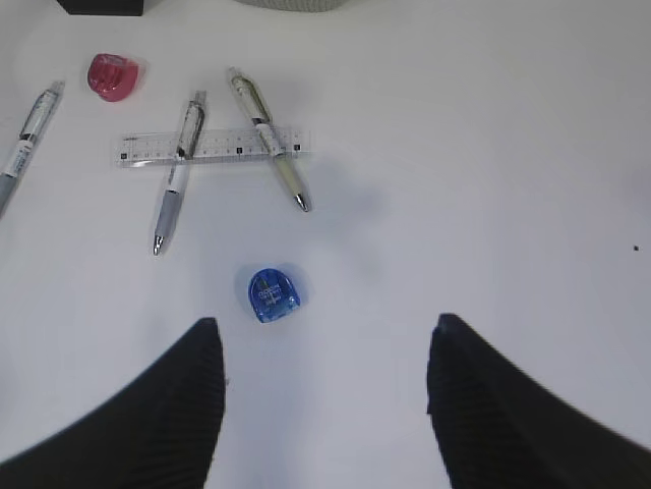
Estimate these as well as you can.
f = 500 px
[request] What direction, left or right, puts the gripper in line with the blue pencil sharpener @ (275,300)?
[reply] Left, that's it.
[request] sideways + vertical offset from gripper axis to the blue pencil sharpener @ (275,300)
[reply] The gripper should go 3.4 cm left and 14.6 cm down.
